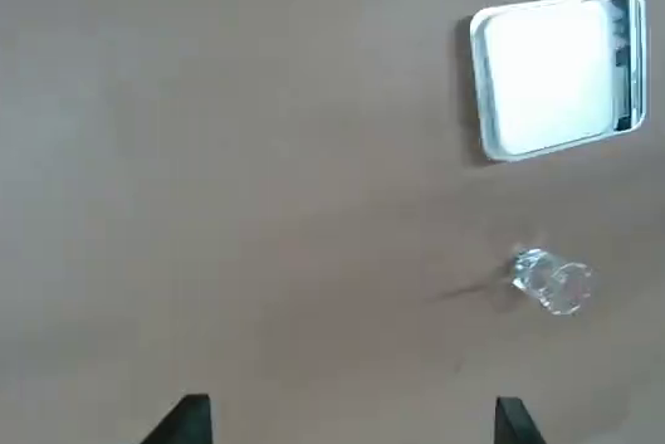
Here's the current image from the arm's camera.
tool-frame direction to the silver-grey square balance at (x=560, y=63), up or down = up
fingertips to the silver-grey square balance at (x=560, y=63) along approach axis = 0.359 m
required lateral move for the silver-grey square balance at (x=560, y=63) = right
